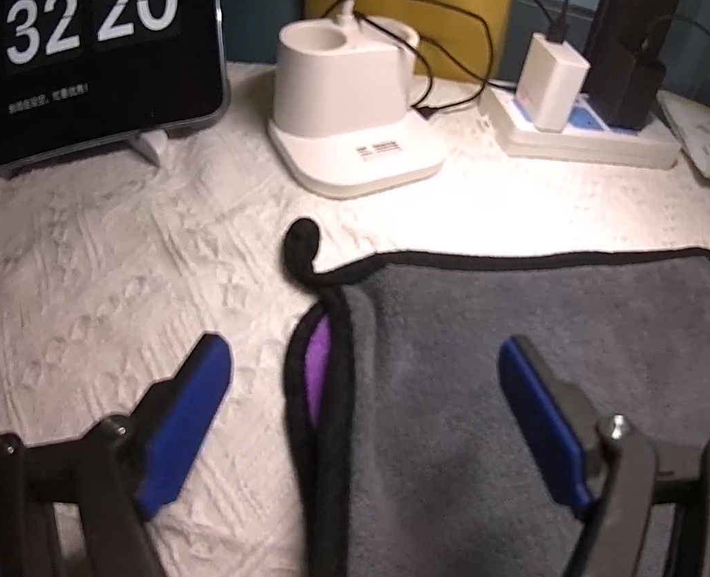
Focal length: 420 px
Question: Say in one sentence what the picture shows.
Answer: A gripper with blue pads is positioned over a grey cloth with black edging on a white textured surface, with a screen showing large digits, a white device and a power strip with chargers behind it.

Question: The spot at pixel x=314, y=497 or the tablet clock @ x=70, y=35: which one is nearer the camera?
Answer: The spot at pixel x=314, y=497 is closer.

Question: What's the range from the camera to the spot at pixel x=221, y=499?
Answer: Roughly 138 mm.

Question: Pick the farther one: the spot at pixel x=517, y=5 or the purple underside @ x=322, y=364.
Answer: the spot at pixel x=517, y=5

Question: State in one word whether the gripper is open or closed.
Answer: Open

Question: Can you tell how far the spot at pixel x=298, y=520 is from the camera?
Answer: The camera is 137 mm from the spot at pixel x=298, y=520.

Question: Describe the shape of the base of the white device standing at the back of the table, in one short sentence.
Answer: The base is a flat, roughly square slab with rounded corners.

